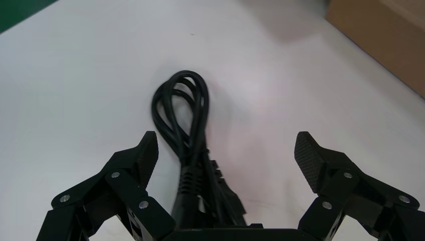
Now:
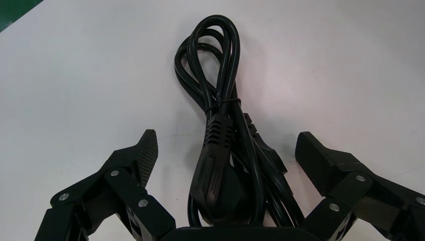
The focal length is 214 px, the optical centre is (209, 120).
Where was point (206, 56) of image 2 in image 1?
[179, 101]
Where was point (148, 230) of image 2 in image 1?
on the gripper
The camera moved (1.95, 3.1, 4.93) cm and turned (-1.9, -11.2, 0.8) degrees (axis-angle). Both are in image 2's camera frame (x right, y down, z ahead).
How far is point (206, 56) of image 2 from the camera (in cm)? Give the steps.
Match in image 1: (179, 101)
Lens distortion: small
Corrected for the turn = (179, 101) rotated by (1.9, 11.2, -0.8) degrees = (221, 94)
Disparity in y = 94 - 56 = 38 px
Pixels from centre = 94 - 120 = -26 px
Depth = (focal length · move down - pixels from centre · move ahead) / disparity = (214 · 3.1 - (-26) · 4.93) / 38 = (663.4 - (-128.18)) / 38 = 791.58 / 38 = 20.8 cm
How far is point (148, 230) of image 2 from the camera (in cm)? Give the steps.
Match in image 1: it moves with the camera, so can't triangulate
Depth ≈ 7.2 cm
